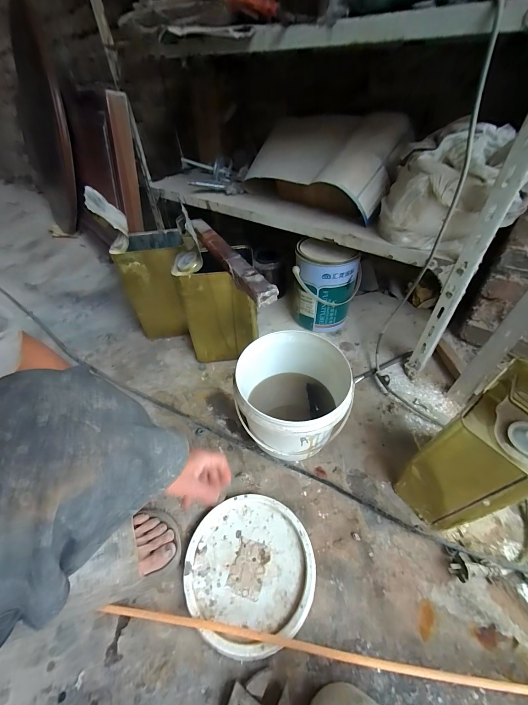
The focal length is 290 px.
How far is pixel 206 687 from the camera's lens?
373mm

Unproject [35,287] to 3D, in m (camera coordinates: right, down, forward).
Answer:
(-0.819, -0.234, 1.028)

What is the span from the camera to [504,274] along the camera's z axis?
2.023 feet

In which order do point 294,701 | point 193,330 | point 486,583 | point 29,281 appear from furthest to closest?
point 29,281, point 193,330, point 486,583, point 294,701

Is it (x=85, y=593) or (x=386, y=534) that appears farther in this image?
(x=386, y=534)

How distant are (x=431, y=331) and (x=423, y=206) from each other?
0.834 feet

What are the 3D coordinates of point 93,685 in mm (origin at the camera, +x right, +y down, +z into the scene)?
(-225, 438, 378)

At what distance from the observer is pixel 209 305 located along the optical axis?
65.3 centimetres

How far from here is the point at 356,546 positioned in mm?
478

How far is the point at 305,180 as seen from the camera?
0.654 m

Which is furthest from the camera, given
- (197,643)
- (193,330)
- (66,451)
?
(193,330)

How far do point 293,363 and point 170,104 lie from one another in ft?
3.503

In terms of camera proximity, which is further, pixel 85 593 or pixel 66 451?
pixel 85 593

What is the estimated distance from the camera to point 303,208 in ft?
2.489

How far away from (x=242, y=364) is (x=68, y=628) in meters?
0.462

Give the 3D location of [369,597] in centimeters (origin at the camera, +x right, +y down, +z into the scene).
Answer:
(15.9, 36.9, 43.3)

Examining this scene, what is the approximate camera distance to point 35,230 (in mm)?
1421

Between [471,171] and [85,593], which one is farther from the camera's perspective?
[471,171]

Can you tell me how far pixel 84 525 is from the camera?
0.192 metres

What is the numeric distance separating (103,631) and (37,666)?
83 millimetres

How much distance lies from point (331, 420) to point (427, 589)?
0.963ft

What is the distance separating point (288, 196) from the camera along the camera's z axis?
0.744 m

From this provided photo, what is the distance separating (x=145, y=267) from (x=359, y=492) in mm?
654
